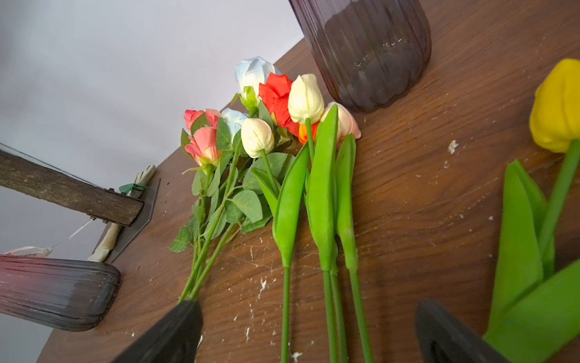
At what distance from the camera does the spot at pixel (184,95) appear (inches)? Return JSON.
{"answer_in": 22.4}

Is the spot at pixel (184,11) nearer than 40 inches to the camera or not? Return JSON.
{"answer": true}

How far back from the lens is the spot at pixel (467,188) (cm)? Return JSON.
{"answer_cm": 14.7}

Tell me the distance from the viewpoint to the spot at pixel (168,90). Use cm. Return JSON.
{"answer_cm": 56.2}

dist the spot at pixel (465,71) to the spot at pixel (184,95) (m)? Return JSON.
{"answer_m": 0.560}

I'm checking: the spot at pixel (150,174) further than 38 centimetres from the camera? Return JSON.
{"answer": true}

